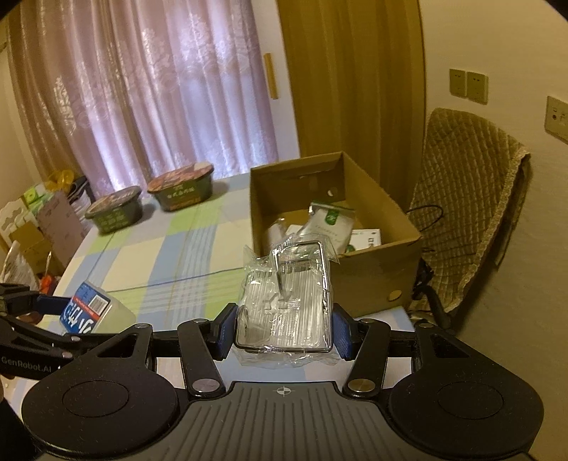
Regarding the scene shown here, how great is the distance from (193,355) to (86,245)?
0.852 meters

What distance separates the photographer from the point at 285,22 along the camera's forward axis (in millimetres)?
579

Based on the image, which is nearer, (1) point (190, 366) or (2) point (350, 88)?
(1) point (190, 366)

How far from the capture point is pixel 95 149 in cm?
137.1

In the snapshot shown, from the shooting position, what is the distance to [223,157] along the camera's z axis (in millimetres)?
1648

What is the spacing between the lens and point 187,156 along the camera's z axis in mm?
1601

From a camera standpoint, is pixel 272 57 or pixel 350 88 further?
pixel 272 57

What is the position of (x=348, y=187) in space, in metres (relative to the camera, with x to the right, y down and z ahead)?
(0.146, -0.132, 0.580)

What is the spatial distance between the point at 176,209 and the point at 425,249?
85.0 centimetres

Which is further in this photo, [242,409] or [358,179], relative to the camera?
[358,179]

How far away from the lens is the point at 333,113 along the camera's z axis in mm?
780

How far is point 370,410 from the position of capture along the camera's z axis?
0.159ft

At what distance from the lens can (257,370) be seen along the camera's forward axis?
1.001ft

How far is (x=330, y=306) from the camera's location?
133 millimetres

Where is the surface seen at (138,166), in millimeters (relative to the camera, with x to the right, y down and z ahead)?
(-938, -514, 1489)

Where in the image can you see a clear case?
(288, 301)

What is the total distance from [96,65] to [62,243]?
1.094 m

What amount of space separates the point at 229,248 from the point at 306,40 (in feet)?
2.136
